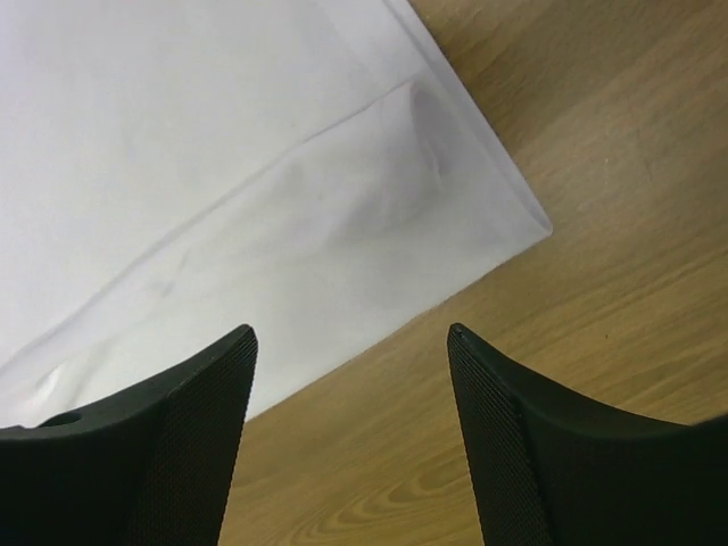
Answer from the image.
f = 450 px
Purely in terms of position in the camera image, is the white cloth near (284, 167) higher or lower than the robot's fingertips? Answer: higher
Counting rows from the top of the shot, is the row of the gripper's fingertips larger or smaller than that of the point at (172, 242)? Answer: larger
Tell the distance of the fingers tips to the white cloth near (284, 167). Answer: roughly 3 inches
